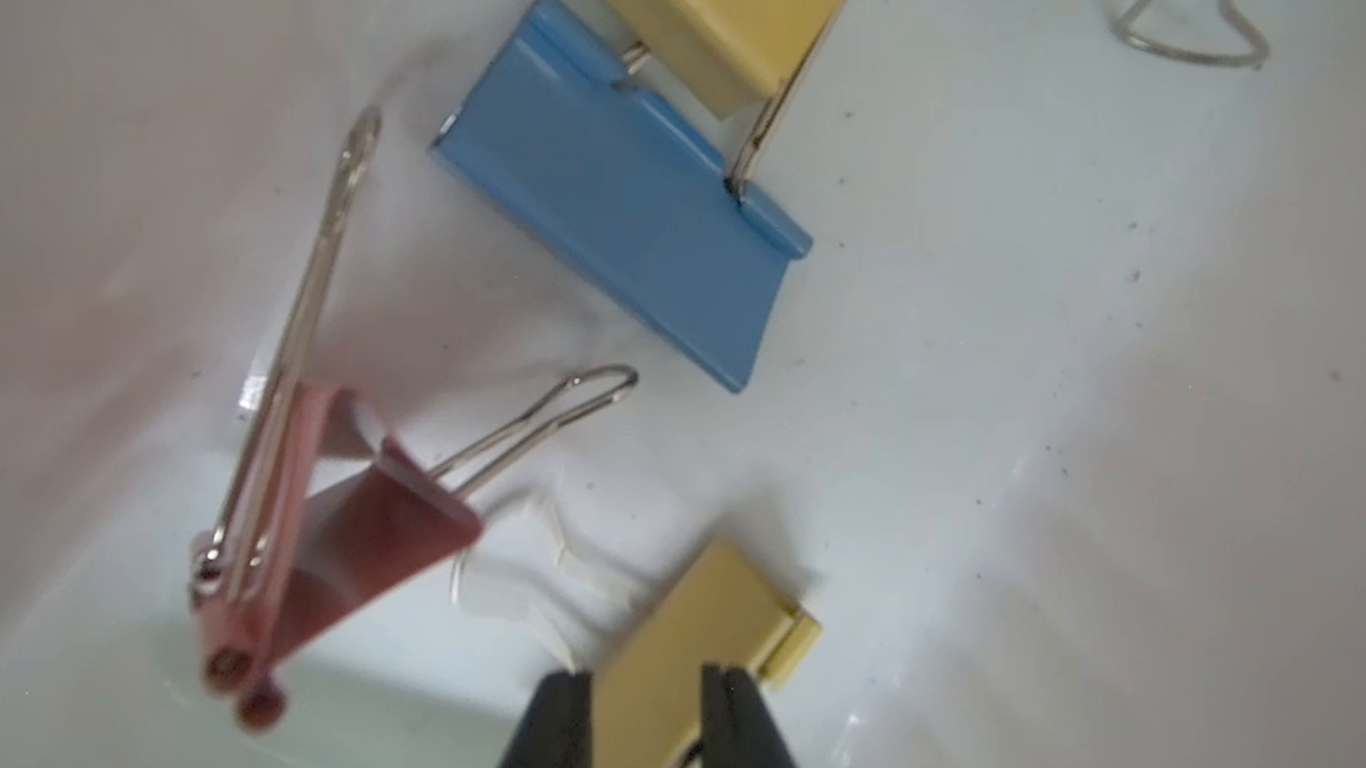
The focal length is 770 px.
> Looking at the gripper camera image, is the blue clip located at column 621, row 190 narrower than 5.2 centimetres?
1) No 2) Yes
2) Yes
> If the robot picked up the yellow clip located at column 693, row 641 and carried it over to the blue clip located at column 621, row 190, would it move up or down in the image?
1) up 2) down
1) up
